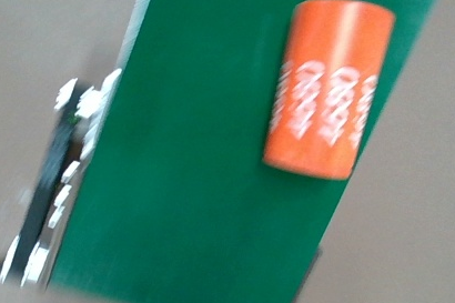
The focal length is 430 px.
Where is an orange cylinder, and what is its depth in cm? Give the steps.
Location: (337, 42)
Edge pixels: (305, 173), (348, 0)
Apparent size = sqrt((348 - 305)^2 + (173 - 0)^2) = 178 px
Actual size: about 8.6 cm
Distance = focal length * actual size / apparent size = 430 * 8.6 / 178 = 20.8 cm
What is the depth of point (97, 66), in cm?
29.4
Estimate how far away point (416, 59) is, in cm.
31.7
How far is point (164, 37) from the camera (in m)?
0.226
